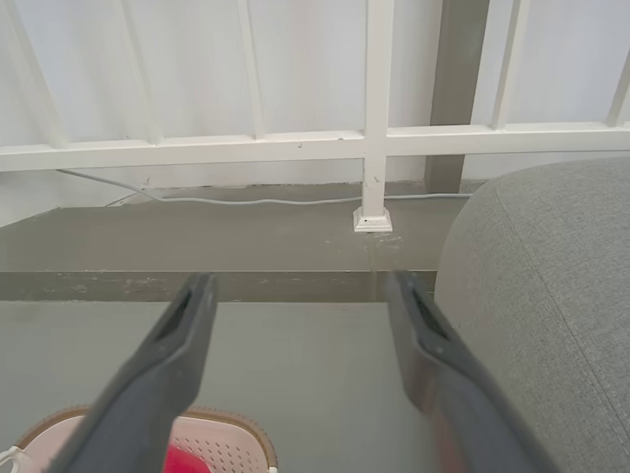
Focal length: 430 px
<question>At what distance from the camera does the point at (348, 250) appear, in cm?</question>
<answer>78.3 cm</answer>
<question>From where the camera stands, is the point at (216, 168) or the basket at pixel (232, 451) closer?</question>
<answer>the basket at pixel (232, 451)</answer>
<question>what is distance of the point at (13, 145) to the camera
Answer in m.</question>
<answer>0.860 m</answer>
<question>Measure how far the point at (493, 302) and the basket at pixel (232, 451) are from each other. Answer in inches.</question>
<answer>11.7 in</answer>
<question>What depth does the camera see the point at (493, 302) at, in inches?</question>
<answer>14.6 in</answer>
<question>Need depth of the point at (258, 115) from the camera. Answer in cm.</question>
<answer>73.6 cm</answer>
